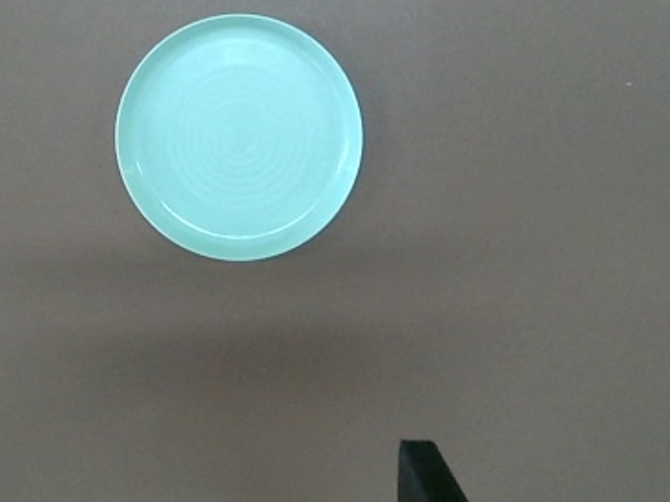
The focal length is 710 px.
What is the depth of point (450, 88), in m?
0.54
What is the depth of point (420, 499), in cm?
13.0
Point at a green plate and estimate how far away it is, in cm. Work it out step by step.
Position in the image: (240, 132)
Edges: (115, 137), (362, 137)
Apparent size = 362 - 115 = 247 px
Real size ≈ 18.6 cm
Depth = focal length × real size / apparent size = 710 × 18.6 / 247 = 53.5 cm
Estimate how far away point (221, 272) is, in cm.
56.3
